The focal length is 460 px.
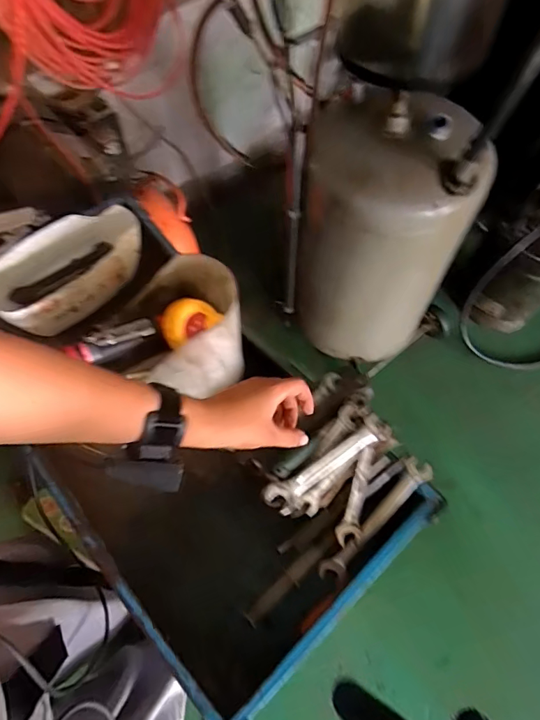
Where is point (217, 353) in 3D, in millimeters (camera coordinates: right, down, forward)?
(-71, -9, 614)

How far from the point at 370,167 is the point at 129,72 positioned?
0.642 metres

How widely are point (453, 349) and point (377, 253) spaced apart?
691 mm

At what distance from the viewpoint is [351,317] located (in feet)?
3.730

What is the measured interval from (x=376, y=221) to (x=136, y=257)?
1.449ft

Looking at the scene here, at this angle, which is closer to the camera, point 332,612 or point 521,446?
point 332,612

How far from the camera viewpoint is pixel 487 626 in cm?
121.4

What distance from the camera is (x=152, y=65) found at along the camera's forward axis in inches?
46.28

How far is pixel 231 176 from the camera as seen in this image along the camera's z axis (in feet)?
5.262

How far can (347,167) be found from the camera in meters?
0.861

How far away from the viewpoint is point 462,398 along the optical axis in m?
1.457

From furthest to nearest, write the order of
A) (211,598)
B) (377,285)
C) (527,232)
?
1. (527,232)
2. (377,285)
3. (211,598)

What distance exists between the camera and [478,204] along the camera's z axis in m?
0.846

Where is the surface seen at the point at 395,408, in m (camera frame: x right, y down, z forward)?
(0.419, 0.162, 1.527)

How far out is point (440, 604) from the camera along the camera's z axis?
49.70 inches

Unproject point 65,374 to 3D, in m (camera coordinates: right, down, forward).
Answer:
(-0.154, 0.011, 0.344)

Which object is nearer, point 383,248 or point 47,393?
point 47,393

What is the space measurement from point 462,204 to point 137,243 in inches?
22.32

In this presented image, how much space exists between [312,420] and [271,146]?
146.0 centimetres

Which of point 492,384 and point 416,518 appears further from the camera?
point 492,384

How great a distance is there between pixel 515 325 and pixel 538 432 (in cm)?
32.3

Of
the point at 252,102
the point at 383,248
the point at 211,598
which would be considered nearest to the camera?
the point at 211,598

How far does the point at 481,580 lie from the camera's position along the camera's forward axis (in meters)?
1.266
